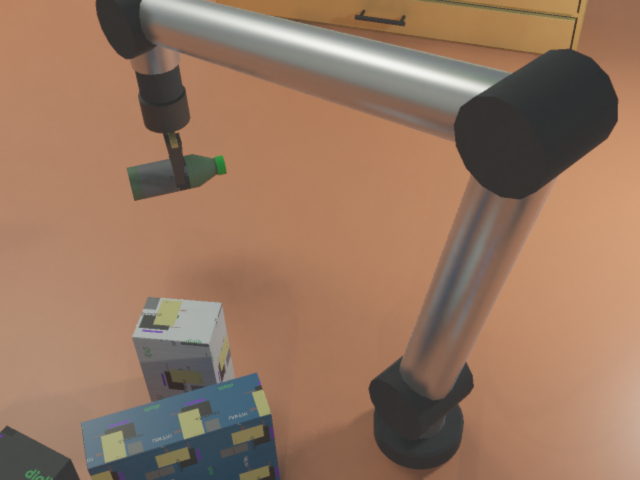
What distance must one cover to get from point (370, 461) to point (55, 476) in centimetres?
38.1

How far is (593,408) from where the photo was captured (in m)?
1.077

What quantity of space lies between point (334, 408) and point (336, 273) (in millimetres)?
253

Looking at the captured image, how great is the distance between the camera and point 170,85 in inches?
43.22

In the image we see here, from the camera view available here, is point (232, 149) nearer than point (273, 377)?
No

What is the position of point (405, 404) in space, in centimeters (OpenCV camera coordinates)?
(9.9, 19.1, 94.3)

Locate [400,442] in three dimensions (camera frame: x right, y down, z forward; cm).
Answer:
(10.0, 25.2, 100.9)

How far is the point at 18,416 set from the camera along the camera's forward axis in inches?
43.30

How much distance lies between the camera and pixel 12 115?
1628 mm

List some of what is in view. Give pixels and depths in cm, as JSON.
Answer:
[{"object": "box", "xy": [182, 346], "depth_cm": 99.0}]

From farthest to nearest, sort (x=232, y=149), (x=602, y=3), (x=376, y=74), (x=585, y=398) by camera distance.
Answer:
1. (x=602, y=3)
2. (x=232, y=149)
3. (x=585, y=398)
4. (x=376, y=74)

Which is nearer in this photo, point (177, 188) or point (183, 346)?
point (183, 346)

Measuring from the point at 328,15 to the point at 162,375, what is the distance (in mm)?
1056

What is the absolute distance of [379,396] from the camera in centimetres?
98.3

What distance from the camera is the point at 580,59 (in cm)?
62.9

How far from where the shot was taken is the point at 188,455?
0.878 m

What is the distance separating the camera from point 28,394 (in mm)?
1126

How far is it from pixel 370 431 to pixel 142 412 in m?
0.321
